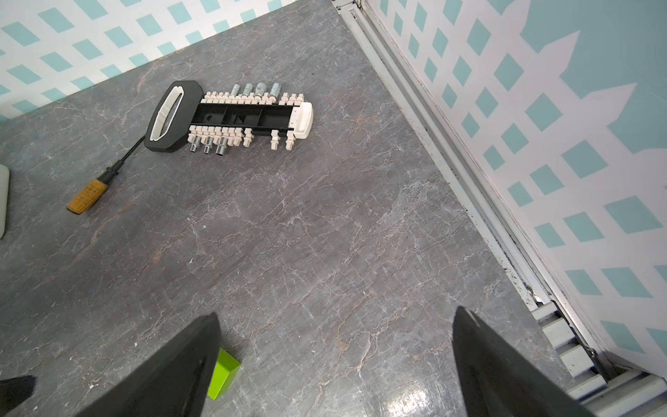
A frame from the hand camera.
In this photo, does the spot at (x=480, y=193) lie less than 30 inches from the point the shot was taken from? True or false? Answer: true
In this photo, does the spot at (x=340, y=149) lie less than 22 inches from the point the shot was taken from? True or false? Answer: true
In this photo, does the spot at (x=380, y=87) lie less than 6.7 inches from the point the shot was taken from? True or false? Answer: false
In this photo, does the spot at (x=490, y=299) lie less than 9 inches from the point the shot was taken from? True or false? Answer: false
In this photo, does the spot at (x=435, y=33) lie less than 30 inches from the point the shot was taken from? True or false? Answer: true
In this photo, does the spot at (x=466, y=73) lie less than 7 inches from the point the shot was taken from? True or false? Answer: false
